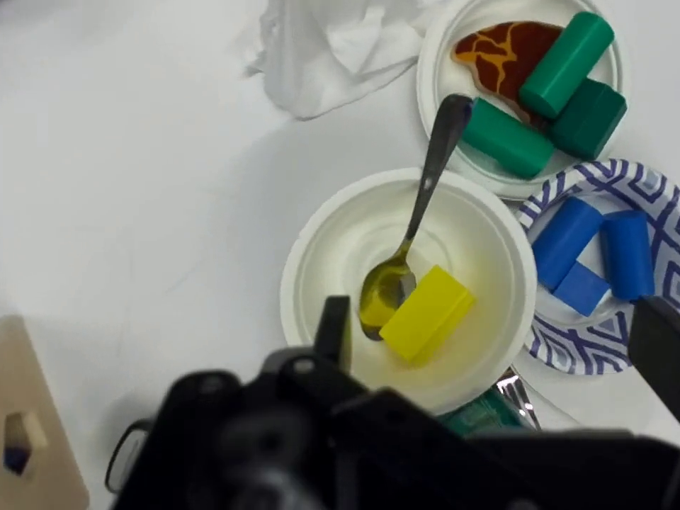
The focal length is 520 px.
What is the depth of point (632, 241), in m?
0.356
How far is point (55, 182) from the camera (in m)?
0.311
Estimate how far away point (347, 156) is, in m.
0.336
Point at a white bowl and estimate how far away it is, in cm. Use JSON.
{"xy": [471, 239], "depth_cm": 33.5}
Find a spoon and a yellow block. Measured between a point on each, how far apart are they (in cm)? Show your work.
Spoon: at (389, 282), depth ≈ 33.5 cm
Yellow block: at (427, 317), depth ≈ 32.8 cm
Gap across the image ≈ 3.2 cm
Depth gap = 33.5 - 32.8 = 0.7 cm
Straight-line distance = sqrt(gap across the image^2 + depth gap^2) = sqrt(3.2^2 + 0.7^2) = 3.3 cm
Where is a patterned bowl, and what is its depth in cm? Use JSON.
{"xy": [578, 342], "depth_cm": 37.7}
